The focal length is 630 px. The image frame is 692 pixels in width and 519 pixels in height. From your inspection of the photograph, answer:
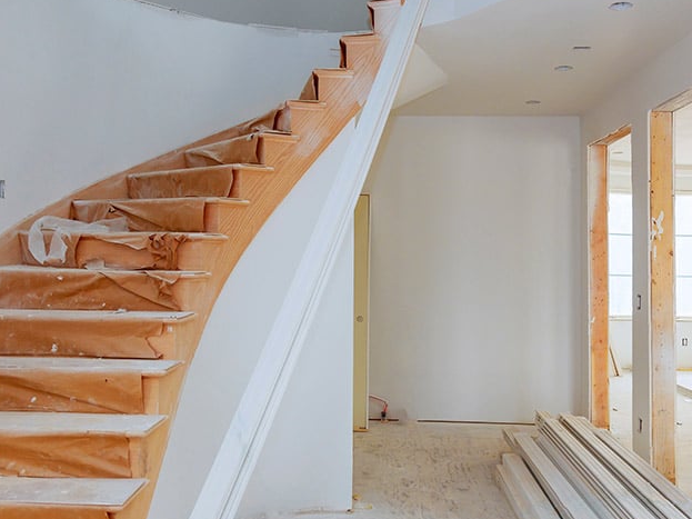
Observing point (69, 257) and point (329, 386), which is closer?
point (69, 257)

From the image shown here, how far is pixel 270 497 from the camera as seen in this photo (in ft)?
10.8

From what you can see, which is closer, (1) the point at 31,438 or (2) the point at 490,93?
(1) the point at 31,438

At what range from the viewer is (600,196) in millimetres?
5034

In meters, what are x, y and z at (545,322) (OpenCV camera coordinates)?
(1.67, 0.53, 5.29)

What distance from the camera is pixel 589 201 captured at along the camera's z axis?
16.5 feet

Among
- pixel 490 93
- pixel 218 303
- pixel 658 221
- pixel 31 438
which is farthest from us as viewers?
pixel 490 93

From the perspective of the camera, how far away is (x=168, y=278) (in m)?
2.23

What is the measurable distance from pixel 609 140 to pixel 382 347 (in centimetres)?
242

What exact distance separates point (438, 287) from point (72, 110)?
3.27 meters

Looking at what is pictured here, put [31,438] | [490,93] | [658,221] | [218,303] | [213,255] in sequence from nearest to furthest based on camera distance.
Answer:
[31,438] < [213,255] < [218,303] < [658,221] < [490,93]

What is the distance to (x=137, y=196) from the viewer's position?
11.0ft

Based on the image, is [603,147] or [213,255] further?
[603,147]

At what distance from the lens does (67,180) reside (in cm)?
305

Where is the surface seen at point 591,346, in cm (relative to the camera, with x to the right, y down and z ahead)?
(193, 68, 498)

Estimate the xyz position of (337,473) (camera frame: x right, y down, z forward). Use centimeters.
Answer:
(-5, 115, 337)

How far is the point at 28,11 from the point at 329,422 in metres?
2.44

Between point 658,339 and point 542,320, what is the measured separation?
158cm

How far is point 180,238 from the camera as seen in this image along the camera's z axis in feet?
7.69

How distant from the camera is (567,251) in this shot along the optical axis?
530cm

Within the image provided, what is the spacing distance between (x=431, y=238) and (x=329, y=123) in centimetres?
241

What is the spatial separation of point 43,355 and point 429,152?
153 inches

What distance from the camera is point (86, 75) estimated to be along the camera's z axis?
10.4 ft
